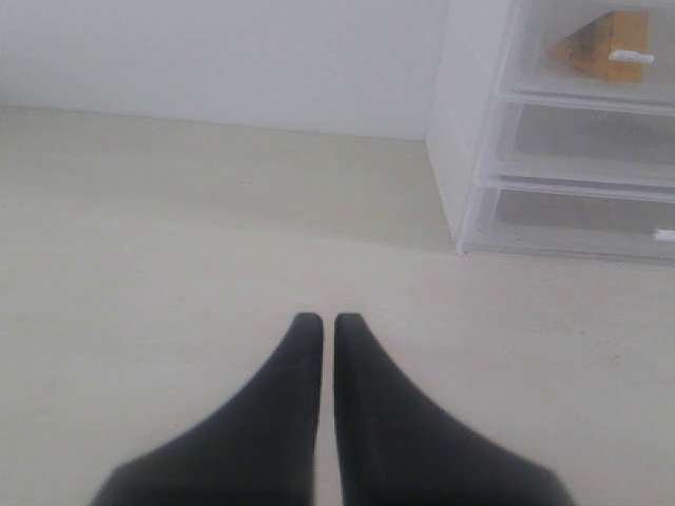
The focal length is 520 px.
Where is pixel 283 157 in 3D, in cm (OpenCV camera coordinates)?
(-6.3, -8.7, 62.7)

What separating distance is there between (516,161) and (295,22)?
1.071ft

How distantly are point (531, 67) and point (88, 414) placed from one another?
38.4 cm

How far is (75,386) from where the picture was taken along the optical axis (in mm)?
330

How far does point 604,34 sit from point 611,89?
0.134 feet

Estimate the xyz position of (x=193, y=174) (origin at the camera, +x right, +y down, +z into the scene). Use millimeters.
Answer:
(-157, -61, 577)

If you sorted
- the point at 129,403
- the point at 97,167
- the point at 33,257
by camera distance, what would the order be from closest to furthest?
the point at 129,403 → the point at 33,257 → the point at 97,167

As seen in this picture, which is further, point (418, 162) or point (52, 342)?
point (418, 162)

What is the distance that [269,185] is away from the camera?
56.7cm

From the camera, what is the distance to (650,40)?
37.3 centimetres

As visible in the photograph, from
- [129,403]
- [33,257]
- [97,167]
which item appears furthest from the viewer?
[97,167]

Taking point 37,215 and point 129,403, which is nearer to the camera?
point 129,403

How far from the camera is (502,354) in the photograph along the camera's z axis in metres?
0.376

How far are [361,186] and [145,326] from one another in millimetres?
287

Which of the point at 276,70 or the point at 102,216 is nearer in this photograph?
the point at 102,216

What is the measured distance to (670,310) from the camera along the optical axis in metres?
0.430

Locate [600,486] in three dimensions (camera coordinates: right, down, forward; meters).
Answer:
(0.149, 0.144, 0.295)

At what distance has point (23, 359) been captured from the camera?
346 millimetres

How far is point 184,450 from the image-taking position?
0.198 ft

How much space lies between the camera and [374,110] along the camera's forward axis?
676 millimetres

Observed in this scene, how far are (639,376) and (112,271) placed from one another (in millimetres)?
405

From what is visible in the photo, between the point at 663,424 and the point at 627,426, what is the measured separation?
0.025m

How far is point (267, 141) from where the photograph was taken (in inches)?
26.06
